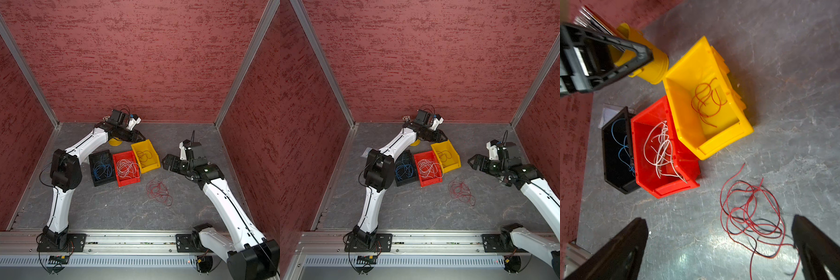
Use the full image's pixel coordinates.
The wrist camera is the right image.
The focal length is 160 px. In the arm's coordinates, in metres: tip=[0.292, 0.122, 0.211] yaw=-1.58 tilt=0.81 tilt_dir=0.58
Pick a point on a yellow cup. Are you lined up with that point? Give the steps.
Yellow cup: pixel (651, 70)
Spot straight below the gripper: (779, 189)
Gap right in the image ≈ -0.293 m
Gap up in the image ≈ 0.268 m
Image right, in the arm's axes = (cos(yaw), sin(yaw)) = (cos(-1.58), sin(-1.58)) = (-0.009, -1.000)
Image up, in the arm's axes = (-sin(yaw), cos(yaw)) = (1.000, -0.009)
Move = gap right * image right + gap up * image up = -0.293 * (-0.009, -1.000) + 0.268 * (1.000, -0.009) = (0.271, 0.291) m
Target = tip + move = (0.292, 0.122) + (0.271, 0.291) = (0.563, 0.413) m
Distance to move = sqrt(0.271^2 + 0.291^2) = 0.398 m
Lined up (within 0.02 m)? 0.398 >= 0.02, so no
